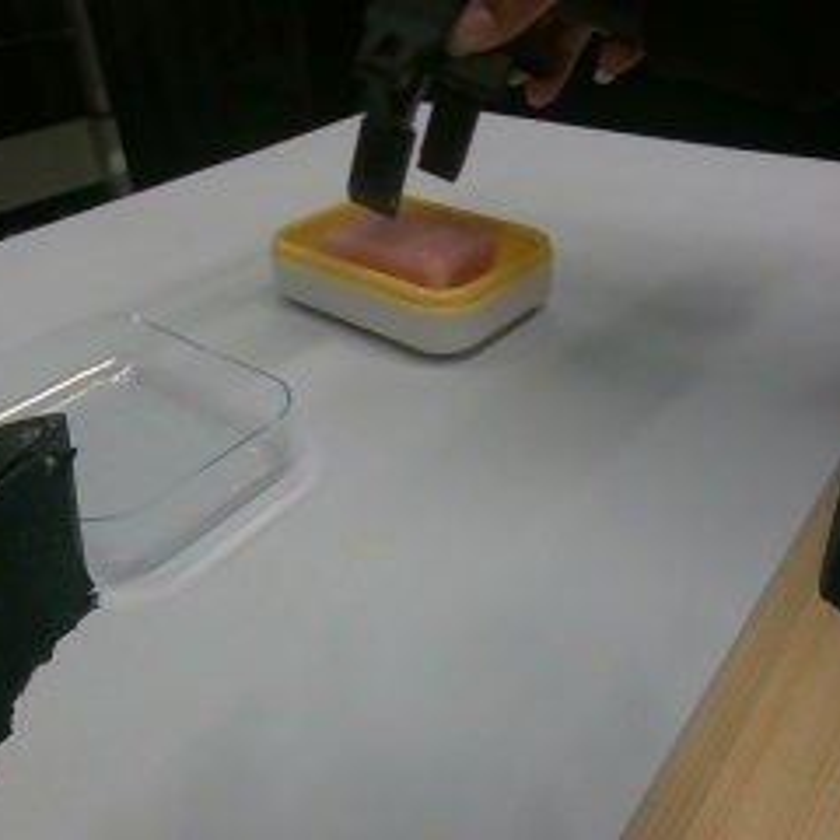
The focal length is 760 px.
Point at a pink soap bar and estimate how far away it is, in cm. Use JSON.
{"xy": [425, 250], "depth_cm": 35.8}
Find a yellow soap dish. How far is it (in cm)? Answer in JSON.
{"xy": [439, 323], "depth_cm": 33.6}
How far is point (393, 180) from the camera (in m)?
0.32
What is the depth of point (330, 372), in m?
0.35
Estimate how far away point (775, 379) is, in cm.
32.8
